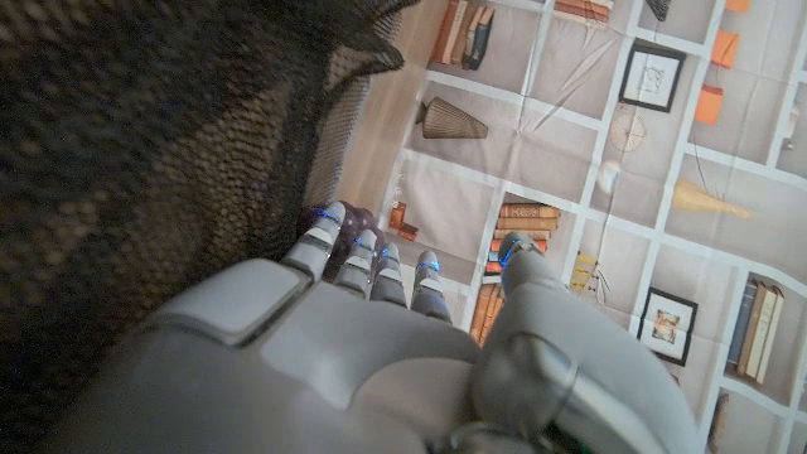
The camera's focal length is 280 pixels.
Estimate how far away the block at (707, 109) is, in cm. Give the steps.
Real size: about 6.2 cm
Edges: (704, 122), (713, 87)
Apparent size = sqrt((713 - 704)^2 + (122 - 87)^2) = 36 px
Depth = focal length * real size / apparent size = 280 * 6.2 / 36 = 48.2 cm
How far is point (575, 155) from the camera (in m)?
0.518
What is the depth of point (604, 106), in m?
0.519
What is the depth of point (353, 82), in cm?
22.3
